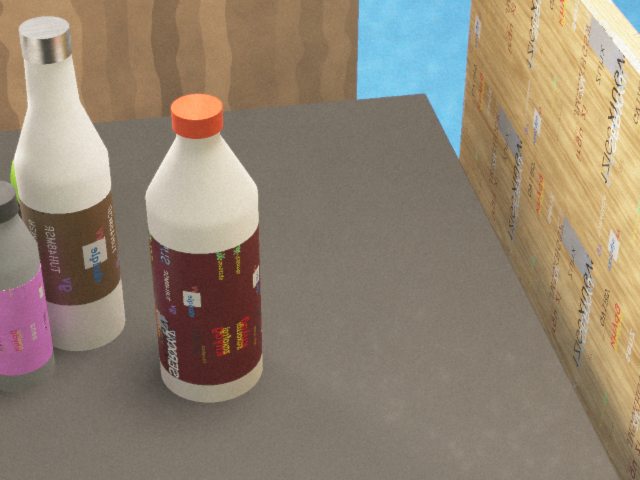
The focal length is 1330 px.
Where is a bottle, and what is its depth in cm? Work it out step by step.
Position in the image: (67, 195)
Edges: (18, 189), (109, 177)
Apparent size = √((109 - 18)² + (189 - 177)²) = 92 px
Actual size ≈ 5.8 cm
Distance from the camera = focal length × actual size / apparent size = 1330 × 5.8 / 92 = 83.8 cm
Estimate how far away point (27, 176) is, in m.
0.83
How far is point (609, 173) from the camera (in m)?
0.89
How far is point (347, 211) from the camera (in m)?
1.05
